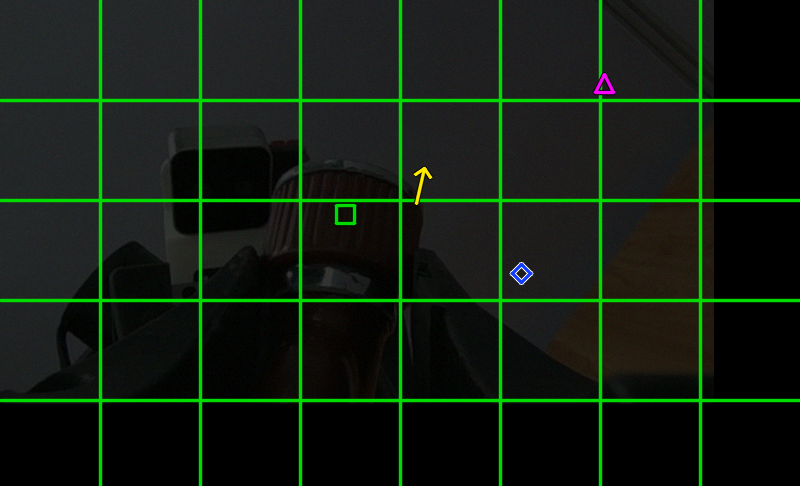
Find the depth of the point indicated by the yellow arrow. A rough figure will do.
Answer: About 879 mm
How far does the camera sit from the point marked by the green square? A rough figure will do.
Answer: About 138 mm
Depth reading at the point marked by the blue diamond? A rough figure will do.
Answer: About 888 mm
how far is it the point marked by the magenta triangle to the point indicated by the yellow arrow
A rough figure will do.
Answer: About 297 mm
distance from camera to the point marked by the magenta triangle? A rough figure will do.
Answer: About 911 mm
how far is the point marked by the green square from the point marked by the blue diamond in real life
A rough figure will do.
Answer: About 791 mm
